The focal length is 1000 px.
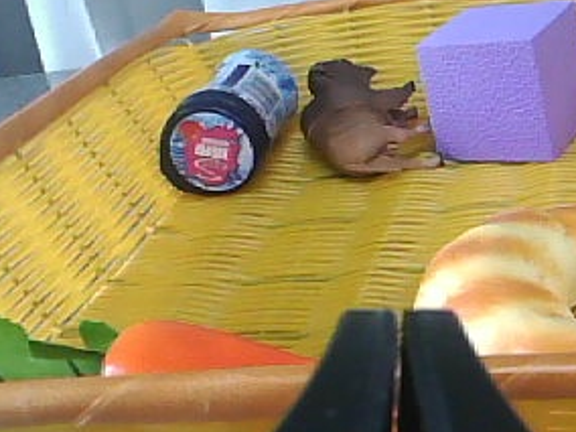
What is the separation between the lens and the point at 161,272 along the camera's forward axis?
432 millimetres

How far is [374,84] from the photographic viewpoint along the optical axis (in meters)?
0.56

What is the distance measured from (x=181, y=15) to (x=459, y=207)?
0.23 meters

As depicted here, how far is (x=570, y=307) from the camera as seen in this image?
318mm

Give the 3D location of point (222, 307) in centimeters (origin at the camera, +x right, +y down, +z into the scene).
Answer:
(-2.5, 3.5, 39.8)

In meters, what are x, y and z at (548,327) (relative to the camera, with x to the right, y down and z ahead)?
(0.071, 0.031, 0.271)

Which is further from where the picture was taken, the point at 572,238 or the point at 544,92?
the point at 544,92

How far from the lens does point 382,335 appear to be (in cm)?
10.4

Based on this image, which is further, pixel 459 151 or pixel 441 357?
pixel 459 151

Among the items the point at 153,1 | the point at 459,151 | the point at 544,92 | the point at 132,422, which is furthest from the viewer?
the point at 153,1

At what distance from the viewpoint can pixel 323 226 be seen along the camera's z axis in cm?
44.6

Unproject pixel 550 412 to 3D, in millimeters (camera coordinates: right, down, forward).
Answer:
(54, 40, 204)

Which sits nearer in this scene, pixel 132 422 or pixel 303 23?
pixel 132 422

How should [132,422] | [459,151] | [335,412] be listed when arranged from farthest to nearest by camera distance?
1. [459,151]
2. [132,422]
3. [335,412]

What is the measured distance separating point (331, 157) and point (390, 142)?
29mm

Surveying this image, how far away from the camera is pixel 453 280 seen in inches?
11.81

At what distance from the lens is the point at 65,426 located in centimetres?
21.5

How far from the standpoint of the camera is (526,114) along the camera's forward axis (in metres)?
0.45

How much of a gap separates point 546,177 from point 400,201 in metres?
0.07

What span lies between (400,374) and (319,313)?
0.28m

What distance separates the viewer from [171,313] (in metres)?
0.40

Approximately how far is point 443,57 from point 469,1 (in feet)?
0.35

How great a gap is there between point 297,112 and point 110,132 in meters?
0.11
